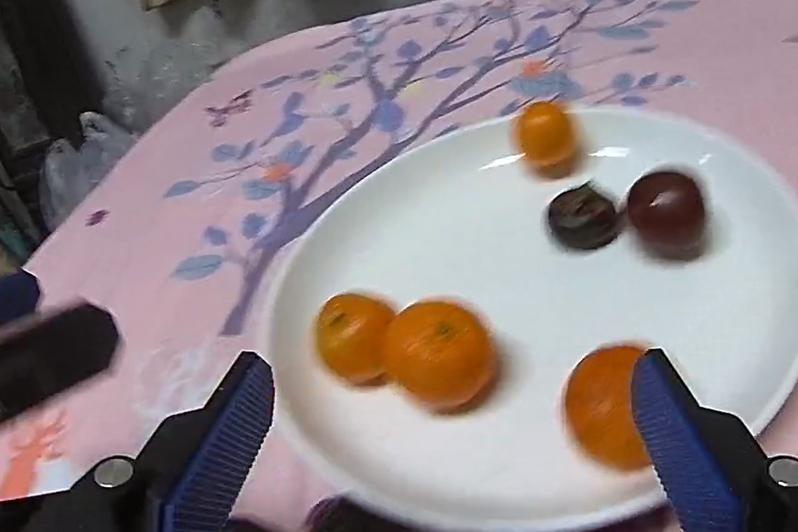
Would it be wrong to say the small orange @ (544, 134) is in the left half of the picture?
[A] no [B] yes
[B]
Which half of the frame is the worse place to drop a tool that must not touch the small orange @ (544, 134), left or right?
[A] right [B] left
[A]
